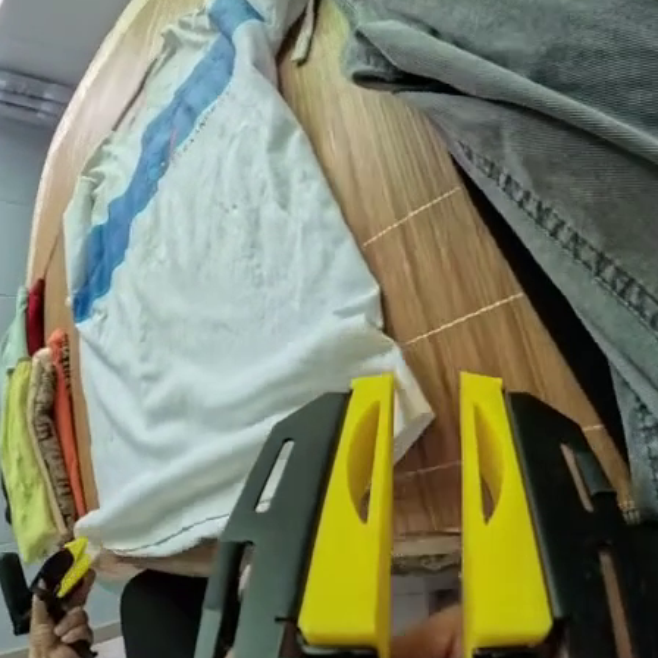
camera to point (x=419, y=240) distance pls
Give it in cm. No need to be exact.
22

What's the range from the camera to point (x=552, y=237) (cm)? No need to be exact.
14

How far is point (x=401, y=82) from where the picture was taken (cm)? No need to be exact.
18

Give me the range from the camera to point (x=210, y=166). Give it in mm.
404

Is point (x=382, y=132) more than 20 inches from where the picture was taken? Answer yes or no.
No

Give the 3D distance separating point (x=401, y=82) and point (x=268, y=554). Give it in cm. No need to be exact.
20

